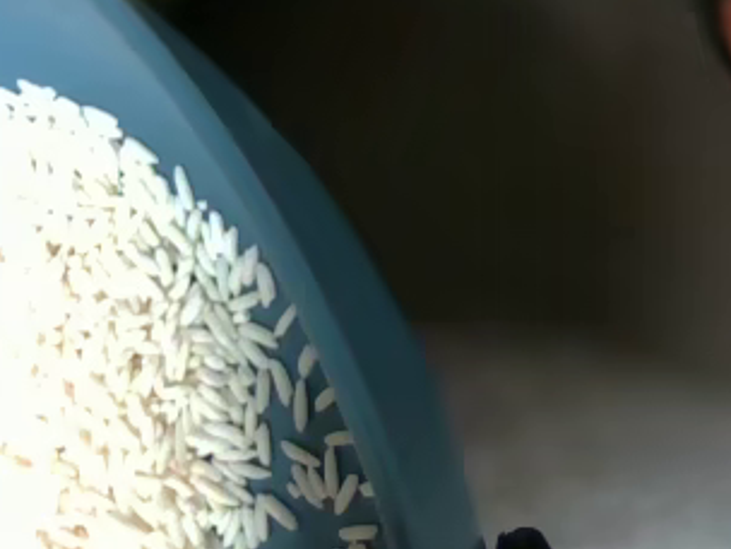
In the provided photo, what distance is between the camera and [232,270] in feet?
0.397

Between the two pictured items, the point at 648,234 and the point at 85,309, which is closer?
the point at 85,309

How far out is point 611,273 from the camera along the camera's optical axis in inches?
7.25

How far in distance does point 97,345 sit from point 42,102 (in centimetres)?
4.0

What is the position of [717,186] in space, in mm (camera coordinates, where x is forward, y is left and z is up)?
(177, -84, 21)

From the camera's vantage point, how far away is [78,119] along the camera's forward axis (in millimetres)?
131

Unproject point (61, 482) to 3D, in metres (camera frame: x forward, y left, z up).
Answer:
(0.134, 0.049, -0.034)

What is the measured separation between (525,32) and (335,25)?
5.2cm

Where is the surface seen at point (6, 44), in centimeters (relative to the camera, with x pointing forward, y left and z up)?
(13.4, 5.7, 3.7)

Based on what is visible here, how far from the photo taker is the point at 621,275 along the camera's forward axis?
0.183 meters

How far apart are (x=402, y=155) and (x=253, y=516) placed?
0.111m

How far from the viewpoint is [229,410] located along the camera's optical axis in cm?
12.3

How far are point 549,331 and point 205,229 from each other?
98 mm

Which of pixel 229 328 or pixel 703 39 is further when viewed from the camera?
pixel 703 39

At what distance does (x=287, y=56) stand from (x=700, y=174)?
11.5cm

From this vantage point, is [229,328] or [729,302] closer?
[229,328]

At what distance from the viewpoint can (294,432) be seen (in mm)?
120

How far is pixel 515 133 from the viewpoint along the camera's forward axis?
195 millimetres

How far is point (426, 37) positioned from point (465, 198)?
0.044m

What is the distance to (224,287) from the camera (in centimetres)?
12.2

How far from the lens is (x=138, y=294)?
128 millimetres
